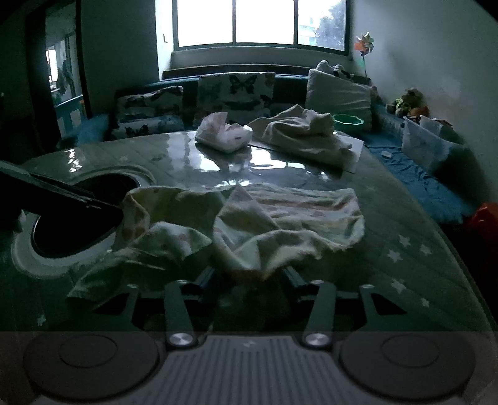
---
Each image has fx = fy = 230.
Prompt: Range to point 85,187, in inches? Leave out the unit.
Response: 15.3

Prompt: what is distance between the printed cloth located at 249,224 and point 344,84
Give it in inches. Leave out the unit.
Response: 77.3

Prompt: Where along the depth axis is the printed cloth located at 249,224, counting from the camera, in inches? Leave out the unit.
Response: 8.8

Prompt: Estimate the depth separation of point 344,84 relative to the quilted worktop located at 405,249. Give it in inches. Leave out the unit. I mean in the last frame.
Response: 53.7

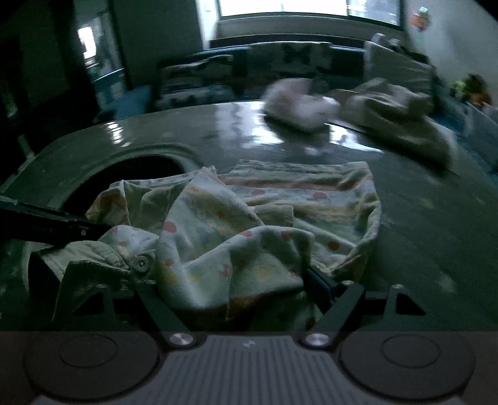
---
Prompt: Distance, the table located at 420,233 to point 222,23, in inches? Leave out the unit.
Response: 102.7

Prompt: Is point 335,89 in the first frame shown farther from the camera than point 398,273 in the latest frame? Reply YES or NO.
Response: YES

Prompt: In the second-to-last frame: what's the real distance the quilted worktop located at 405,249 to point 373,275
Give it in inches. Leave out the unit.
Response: 3.0

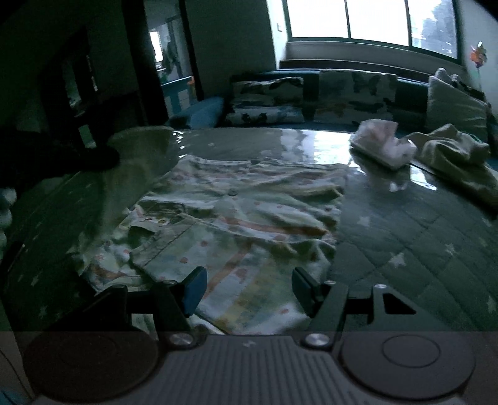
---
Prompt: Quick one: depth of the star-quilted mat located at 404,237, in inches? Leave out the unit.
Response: 9.4

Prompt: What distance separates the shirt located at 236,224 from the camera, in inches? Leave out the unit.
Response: 11.9

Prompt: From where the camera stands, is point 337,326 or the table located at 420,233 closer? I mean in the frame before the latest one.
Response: point 337,326

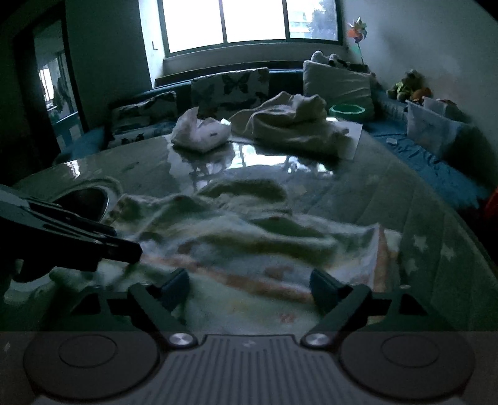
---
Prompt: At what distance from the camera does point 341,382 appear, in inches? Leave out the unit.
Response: 1.5

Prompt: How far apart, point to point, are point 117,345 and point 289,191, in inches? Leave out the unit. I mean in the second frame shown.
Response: 8.5

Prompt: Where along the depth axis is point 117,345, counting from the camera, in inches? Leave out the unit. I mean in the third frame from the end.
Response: 1.8

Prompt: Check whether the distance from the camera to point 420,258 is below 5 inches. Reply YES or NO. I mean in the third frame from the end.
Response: NO

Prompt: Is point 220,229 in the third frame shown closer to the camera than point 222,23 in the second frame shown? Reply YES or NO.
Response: YES

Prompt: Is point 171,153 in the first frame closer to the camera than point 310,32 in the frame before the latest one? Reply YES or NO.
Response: YES

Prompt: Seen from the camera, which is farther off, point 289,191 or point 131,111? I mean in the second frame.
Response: point 131,111

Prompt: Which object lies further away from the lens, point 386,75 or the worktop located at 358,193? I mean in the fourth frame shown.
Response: point 386,75

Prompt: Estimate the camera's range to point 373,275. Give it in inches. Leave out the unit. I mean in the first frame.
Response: 8.9

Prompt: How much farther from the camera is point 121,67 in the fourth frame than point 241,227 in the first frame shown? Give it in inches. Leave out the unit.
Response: 51.2

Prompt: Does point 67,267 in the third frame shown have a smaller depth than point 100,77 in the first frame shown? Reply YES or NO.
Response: YES

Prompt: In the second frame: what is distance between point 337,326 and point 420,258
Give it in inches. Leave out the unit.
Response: 6.4

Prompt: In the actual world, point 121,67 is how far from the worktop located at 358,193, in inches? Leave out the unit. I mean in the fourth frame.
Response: 86.9

